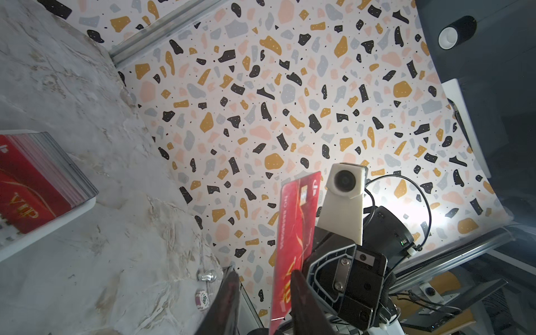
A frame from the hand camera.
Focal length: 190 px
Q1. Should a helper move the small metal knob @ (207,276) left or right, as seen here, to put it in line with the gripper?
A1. right

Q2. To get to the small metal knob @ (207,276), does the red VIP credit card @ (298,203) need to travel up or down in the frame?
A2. down

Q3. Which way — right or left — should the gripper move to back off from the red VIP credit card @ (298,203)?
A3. left

